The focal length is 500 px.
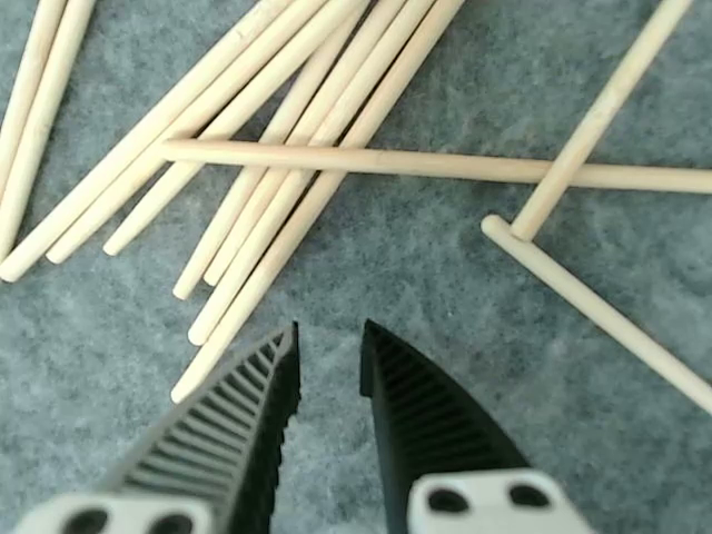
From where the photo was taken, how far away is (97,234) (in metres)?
0.136

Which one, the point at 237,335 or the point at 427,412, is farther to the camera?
the point at 237,335

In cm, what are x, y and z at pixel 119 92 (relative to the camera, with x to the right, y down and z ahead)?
(-6.2, -4.7, 13.2)

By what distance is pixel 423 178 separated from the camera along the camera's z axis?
12.9 cm

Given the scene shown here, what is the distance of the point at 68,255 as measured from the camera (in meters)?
0.136

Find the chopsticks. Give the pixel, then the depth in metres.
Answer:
[279, 161], 0.125 metres

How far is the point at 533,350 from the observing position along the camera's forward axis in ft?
0.438

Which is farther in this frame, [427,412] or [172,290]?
[172,290]

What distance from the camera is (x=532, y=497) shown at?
78 mm

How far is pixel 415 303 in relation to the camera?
134 millimetres

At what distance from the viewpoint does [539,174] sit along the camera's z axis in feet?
0.409

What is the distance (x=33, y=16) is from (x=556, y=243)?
14.9cm

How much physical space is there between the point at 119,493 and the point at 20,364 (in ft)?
0.301

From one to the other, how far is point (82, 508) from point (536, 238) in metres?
0.111

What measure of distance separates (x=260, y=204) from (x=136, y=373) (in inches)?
2.41

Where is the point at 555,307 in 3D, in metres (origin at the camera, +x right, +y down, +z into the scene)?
(0.052, 0.010, 0.131)

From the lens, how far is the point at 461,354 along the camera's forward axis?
135 mm
